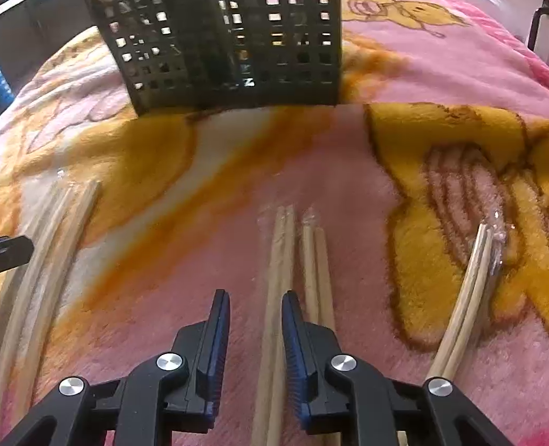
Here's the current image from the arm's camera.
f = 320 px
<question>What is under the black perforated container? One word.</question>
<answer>Cloth</answer>
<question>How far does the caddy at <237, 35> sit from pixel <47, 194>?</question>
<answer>About 18.6cm.</answer>
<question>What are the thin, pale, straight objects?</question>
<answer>Chopsticks or thin sticks</answer>
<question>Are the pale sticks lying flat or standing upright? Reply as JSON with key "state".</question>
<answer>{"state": "lying flat"}</answer>
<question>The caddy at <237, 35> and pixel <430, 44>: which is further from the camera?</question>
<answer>Pixel <430, 44> is farther.</answer>
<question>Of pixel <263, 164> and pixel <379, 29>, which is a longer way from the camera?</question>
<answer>Pixel <379, 29> is more distant.</answer>
